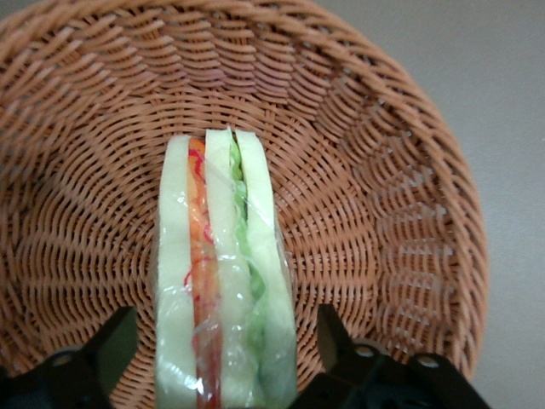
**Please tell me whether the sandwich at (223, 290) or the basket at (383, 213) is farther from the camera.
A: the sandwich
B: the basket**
B

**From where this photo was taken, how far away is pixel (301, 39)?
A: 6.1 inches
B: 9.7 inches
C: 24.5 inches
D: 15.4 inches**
A

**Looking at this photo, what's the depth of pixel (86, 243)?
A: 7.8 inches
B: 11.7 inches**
A

